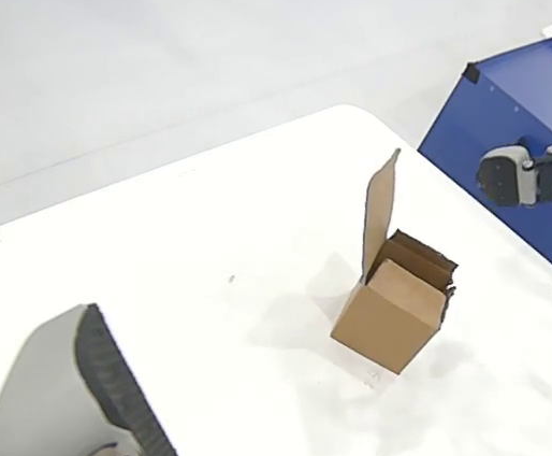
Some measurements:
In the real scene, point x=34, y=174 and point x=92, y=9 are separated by 0.96 meters, point to point.
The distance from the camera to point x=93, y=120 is 1.75 meters.
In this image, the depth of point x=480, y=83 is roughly 0.80 meters.
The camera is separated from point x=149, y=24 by 2.28 meters.
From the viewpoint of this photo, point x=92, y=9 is 2.21 meters away.
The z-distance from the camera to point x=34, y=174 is 1.52 meters.
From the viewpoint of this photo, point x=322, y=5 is 3.09 meters away.
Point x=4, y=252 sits 0.47 meters from the camera.
